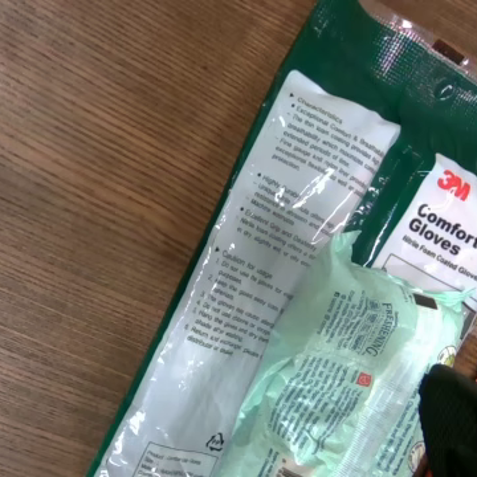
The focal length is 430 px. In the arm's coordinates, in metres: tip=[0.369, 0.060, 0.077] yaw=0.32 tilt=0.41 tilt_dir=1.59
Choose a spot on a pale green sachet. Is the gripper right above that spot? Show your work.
Pale green sachet: at (363, 331)
Where the gripper would land: (172, 305)
Error right in the image ≈ 0.063 m
Error up in the image ≈ -0.001 m
Image right, in the arm's axes = (cos(yaw), sin(yaw)) = (cos(0.32), sin(0.32)) = (0.949, 0.315)
Image up, in the arm's axes = (-sin(yaw), cos(yaw)) = (-0.315, 0.949)
Move = error right × image right + error up × image up = 0.063 × (0.949, 0.315) + (-0.001) × (-0.315, 0.949) = (0.060, 0.019) m
New position = tip + move = (0.369, 0.060) + (0.060, 0.019) = (0.429, 0.079) m
Length of the move = √(0.060² + 0.019²) = 0.063 m
Lined up (within 0.02 m)? 0.063 ≥ 0.02, so no
